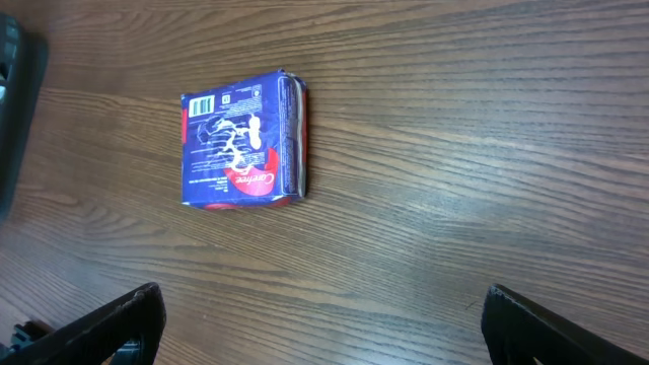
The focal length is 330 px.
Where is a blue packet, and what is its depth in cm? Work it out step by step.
Pixel: (244, 118)
Edge pixels: (242, 81), (245, 206)
Apparent size = sqrt((245 - 242)^2 + (206 - 81)^2) = 125 px
Physical size ≈ 11.8 cm
Distance = focal length * physical size / apparent size = 330 * 11.8 / 125 = 31.2 cm
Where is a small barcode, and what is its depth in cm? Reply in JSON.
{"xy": [201, 105], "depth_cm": 32.9}
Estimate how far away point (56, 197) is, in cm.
51.0
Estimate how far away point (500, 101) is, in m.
0.278
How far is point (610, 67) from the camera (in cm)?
25.0
